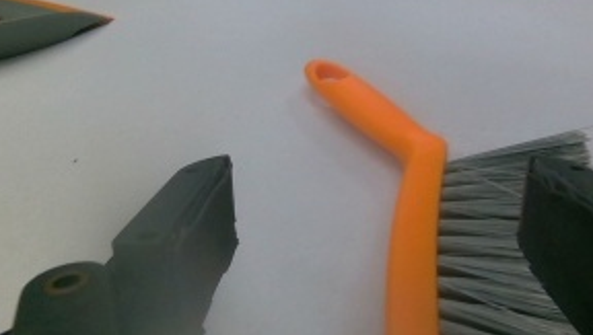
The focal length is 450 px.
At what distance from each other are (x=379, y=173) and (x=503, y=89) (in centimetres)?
9.7

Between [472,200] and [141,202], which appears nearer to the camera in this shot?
[472,200]

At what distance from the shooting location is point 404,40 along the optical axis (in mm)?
296

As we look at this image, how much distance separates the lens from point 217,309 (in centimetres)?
16.0

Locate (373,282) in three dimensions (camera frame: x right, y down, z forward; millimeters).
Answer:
(27, 41, 157)

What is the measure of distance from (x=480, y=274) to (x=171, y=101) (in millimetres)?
203

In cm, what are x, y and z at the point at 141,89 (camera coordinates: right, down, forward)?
(-9.8, -5.0, 29.4)

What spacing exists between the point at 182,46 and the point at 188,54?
17mm

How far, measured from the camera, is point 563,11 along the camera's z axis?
0.975 feet

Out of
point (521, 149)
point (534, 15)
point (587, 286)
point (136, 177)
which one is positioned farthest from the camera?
point (534, 15)

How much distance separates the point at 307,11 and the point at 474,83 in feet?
0.535

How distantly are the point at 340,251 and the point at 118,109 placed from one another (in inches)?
6.90

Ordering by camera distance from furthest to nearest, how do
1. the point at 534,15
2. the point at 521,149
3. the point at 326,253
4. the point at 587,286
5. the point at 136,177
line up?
the point at 534,15 > the point at 136,177 > the point at 521,149 > the point at 326,253 > the point at 587,286

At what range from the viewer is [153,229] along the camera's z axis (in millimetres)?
72

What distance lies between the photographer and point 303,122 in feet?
0.781

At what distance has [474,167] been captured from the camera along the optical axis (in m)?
0.190

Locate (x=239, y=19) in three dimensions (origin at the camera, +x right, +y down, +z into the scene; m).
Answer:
(-0.045, -0.119, 0.360)

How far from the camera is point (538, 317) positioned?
0.121 metres

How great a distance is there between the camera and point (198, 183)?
86mm

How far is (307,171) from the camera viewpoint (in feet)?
0.681

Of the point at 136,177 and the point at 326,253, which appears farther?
the point at 136,177

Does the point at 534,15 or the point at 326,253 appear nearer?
the point at 326,253

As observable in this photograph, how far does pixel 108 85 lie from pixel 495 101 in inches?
9.49
